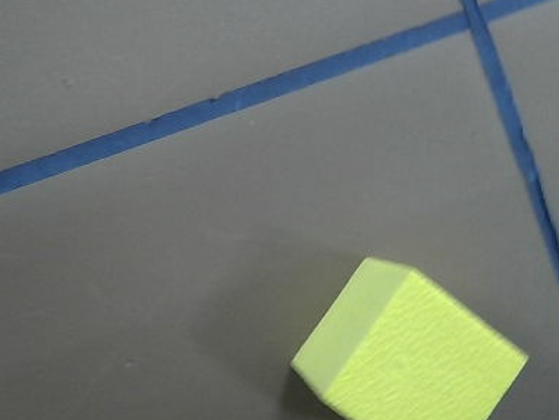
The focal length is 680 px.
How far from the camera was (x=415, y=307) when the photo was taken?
0.880 feet

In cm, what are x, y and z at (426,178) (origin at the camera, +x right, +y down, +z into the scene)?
(7.1, -1.5, 33.3)

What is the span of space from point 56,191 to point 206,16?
0.11 m

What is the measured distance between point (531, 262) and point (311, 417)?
0.430ft

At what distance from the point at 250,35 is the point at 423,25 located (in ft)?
0.28

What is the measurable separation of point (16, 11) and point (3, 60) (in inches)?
0.93

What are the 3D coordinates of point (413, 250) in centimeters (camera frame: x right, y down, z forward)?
(6.4, 1.9, 33.1)

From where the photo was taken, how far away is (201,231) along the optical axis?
315mm

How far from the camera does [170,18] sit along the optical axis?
1.028 feet

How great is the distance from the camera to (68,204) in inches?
12.03

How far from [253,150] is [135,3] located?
3.42 inches

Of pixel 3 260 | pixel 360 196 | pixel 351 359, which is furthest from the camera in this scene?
pixel 360 196

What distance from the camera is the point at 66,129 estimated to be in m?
0.31

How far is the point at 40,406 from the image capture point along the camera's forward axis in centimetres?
30.3

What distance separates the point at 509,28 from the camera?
34.0 centimetres

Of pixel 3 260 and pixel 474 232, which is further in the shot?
pixel 474 232

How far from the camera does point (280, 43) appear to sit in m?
0.32

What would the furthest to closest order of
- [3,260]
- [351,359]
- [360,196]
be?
[360,196] → [3,260] → [351,359]

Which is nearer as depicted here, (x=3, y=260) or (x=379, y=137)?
(x=3, y=260)

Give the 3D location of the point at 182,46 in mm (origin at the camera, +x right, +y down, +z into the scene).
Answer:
(-45, -76, 314)

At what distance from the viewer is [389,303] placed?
0.27 metres

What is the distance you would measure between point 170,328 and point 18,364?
0.07 meters

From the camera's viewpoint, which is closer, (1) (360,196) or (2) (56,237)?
(2) (56,237)
